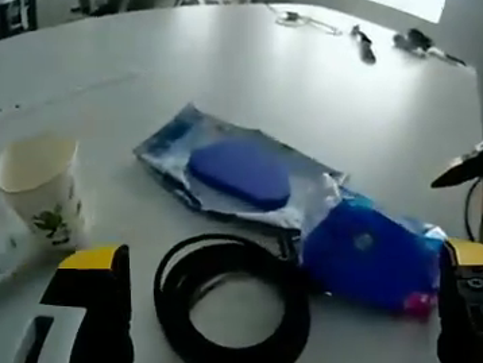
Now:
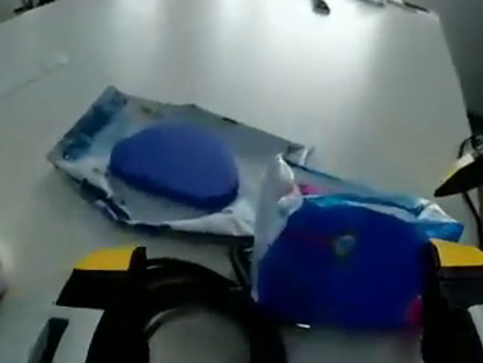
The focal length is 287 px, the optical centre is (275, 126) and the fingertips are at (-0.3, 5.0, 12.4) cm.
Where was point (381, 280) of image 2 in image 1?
[390, 268]
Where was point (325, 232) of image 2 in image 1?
[352, 229]
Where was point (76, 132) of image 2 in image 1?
[160, 136]
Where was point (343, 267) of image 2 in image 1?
[362, 259]
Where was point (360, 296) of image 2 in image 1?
[373, 277]
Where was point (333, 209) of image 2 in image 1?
[360, 211]
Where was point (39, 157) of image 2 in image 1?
[125, 149]
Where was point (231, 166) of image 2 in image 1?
[285, 180]
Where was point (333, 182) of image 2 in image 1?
[363, 199]
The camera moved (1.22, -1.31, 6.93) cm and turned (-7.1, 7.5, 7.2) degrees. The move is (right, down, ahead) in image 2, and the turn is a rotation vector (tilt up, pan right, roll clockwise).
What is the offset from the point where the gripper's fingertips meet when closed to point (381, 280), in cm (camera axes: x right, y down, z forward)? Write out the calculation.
In image 1: (390, 268)
Lens distortion: significant, but it mostly cancels in the depth
With the camera's turn undone = (390, 268) rotated by (7.1, -7.5, -7.2) degrees = (357, 209)
Disparity in y = 209 − 280 = -71 px
Pixels from centre = 209 − 126 = 83 px
Depth = (focal length × move down − pixels from centre × move ahead) ÷ disparity = (287 × (-1.31) − 83 × 6.93) ÷ (-71) = (-375.97 − 575.19) ÷ (-71) = -951.16 ÷ (-71) = 13.4 cm
Right of the camera ≈ 5.8 cm
Down from the camera ≈ 8.5 cm
From the fingertips = (right, down, depth) − fingertips = (5.8, 8.5, 13.4) − (-0.3, 5.0, 12.4) = (6.1, 3.5, 1.0) cm
Is that point where the fingertips would close? no
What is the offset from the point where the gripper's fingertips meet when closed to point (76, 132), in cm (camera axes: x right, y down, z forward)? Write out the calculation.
In image 1: (160, 136)
Lens distortion: too large to triangulate
Estimated depth ≈ 20.9 cm
Right of the camera ≈ -17.7 cm
Down from the camera ≈ 0.6 cm
From the fingertips = (right, down, depth) − fingertips = (-17.7, 0.6, 20.9) − (-0.3, 5.0, 12.4) = (-17.4, -4.4, 8.5) cm
Is that point where the fingertips would close? no
